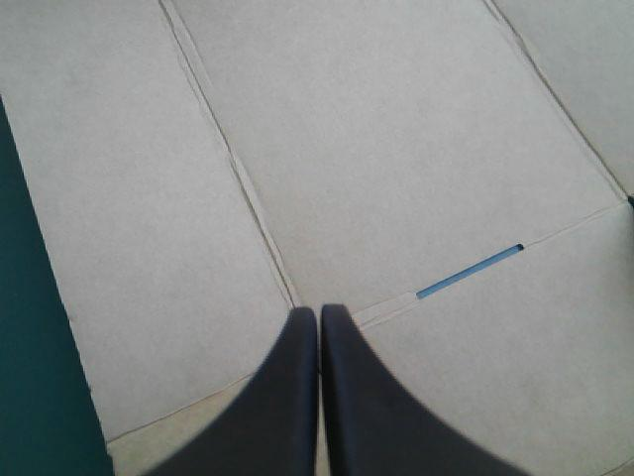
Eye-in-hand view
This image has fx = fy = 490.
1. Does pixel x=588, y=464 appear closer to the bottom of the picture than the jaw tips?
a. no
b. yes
b
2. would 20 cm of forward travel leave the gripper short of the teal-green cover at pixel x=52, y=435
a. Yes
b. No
b
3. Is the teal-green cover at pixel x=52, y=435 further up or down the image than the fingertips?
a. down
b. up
a
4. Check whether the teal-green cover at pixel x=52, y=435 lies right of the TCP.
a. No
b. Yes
a
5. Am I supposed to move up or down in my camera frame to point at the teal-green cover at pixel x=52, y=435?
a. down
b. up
a
